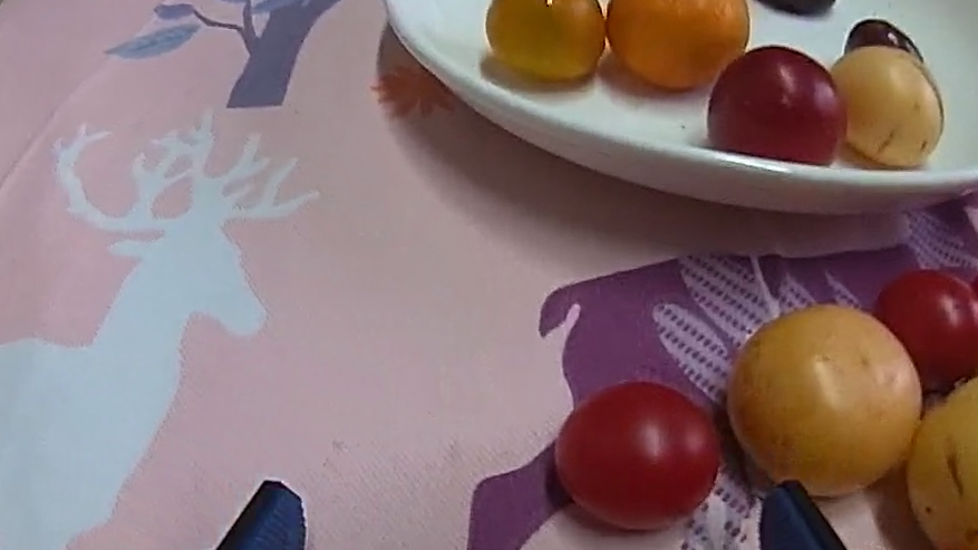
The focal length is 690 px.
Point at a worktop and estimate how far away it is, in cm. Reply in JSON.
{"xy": [340, 384], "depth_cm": 15.8}
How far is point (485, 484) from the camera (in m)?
0.143
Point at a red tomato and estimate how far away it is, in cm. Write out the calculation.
Location: (638, 456)
Opposite edges: (565, 420), (709, 493)
Apparent size = √((709 - 565)² + (493 - 420)²) = 161 px
Real size ≈ 3.1 cm
Distance = focal length · real size / apparent size = 690 · 3.1 / 161 = 13.3 cm
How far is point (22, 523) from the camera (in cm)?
12.7
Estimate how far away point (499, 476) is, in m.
0.144
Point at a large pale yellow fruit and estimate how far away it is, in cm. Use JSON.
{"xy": [825, 401], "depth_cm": 12.6}
